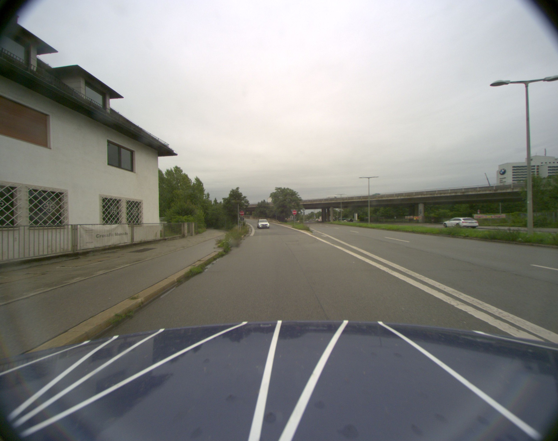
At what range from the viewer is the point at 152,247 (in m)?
10.9

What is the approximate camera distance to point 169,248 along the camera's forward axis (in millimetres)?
10529

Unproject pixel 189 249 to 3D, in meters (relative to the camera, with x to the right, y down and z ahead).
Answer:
(-4.74, 1.42, 10.22)

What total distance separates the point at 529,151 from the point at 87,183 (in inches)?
875

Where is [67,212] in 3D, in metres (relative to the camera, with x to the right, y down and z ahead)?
(-9.38, -0.45, 8.64)

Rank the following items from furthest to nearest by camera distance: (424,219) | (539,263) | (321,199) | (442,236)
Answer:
(321,199)
(424,219)
(442,236)
(539,263)

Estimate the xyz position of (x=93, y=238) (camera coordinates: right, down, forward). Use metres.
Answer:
(-7.37, 0.61, 7.72)

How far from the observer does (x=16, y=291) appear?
14.0 ft

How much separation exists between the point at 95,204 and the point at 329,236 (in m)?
15.2

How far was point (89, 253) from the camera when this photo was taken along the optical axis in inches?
359

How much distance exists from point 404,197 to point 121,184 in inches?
2460

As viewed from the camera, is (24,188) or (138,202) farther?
(138,202)

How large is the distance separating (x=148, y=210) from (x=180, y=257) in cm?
729

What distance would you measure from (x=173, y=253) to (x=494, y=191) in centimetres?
6061

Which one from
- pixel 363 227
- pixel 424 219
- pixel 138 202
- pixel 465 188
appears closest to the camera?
pixel 138 202

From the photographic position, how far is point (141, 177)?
12647 mm

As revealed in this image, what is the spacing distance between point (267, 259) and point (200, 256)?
2944 millimetres

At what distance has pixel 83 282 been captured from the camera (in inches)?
191

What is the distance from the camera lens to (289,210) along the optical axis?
49.5 metres

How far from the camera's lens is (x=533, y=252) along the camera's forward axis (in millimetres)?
8029

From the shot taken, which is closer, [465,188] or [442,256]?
[442,256]

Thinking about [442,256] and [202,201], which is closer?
[442,256]

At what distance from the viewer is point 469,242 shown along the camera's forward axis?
36.4 feet
